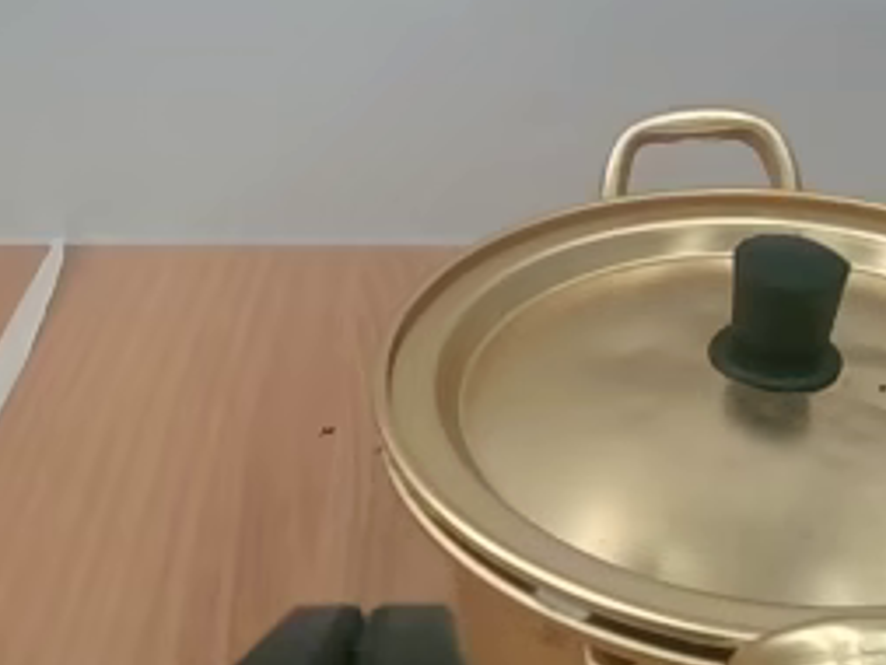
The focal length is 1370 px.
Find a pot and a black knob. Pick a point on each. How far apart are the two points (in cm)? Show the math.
Pot: pixel (793, 477), depth ≈ 26.1 cm
Black knob: pixel (775, 344), depth ≈ 28.0 cm
Gap across the image ≈ 2.6 cm
Depth gap = 28.0 - 26.1 = 1.9 cm
Total distance = sqrt(gap across the image^2 + depth gap^2) = sqrt(2.6^2 + 1.9^2) = 3.2 cm
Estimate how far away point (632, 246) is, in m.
0.35
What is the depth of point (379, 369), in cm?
29.9
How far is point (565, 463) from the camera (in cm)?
27.0
